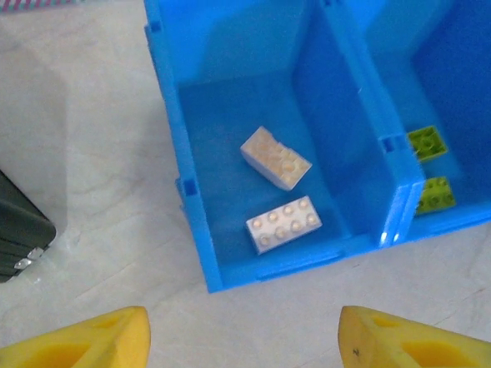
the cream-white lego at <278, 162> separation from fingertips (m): 0.237
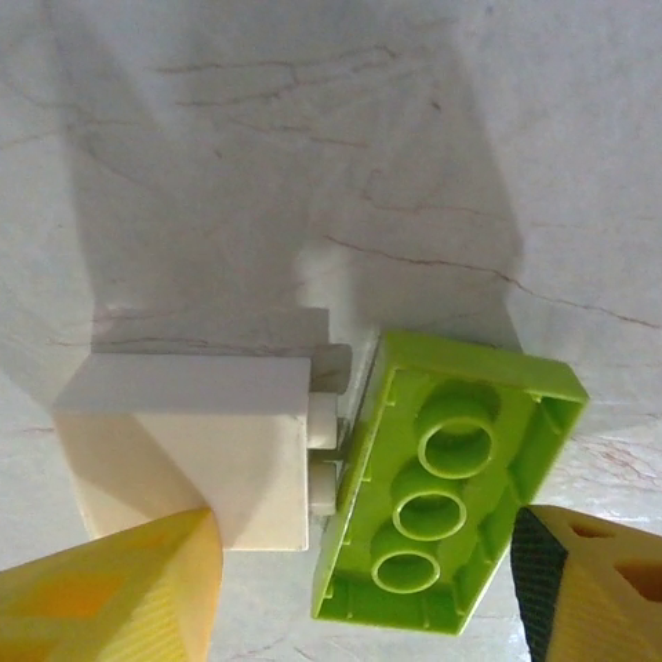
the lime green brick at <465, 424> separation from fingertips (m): 0.026
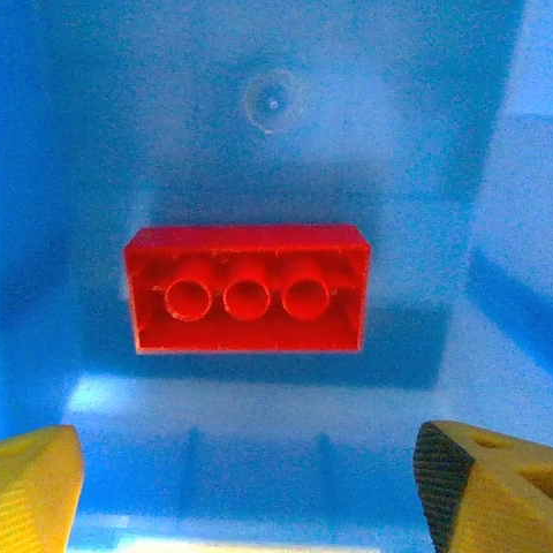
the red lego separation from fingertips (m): 0.044
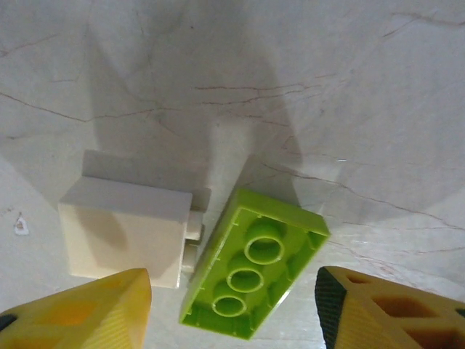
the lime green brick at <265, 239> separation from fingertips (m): 0.018
